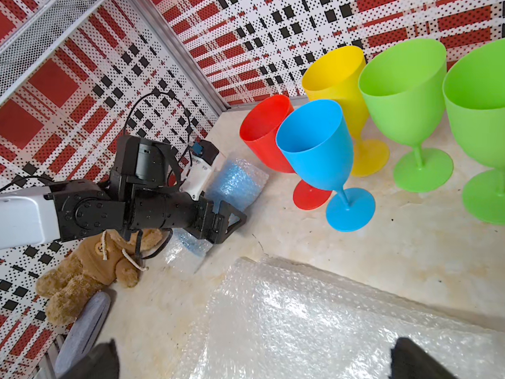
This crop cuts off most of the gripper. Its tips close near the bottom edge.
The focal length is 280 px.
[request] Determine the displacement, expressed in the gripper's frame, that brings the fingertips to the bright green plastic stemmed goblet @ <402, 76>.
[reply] Move 0.179 m right, 0.065 m up and 0.303 m forward.
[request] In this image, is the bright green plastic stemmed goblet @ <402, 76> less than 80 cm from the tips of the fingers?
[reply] yes
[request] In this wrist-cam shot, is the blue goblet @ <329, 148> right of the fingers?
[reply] yes
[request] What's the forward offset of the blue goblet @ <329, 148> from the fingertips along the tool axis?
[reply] Around 0.243 m forward.
